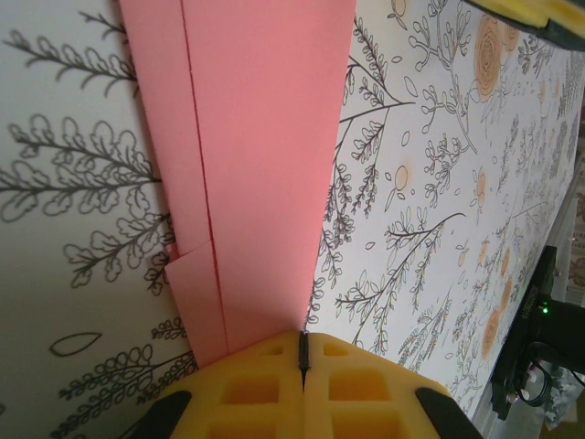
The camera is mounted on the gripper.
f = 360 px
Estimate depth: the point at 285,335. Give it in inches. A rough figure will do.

Depth: 3 in.

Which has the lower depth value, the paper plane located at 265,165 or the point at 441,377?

The closer one is the paper plane located at 265,165.

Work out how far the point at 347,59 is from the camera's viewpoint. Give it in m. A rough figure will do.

Around 0.09 m.

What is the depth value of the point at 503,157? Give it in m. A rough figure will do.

About 0.22 m from the camera.

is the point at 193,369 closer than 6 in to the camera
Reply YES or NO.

YES.

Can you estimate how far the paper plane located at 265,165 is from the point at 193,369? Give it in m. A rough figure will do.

0.05 m or so.

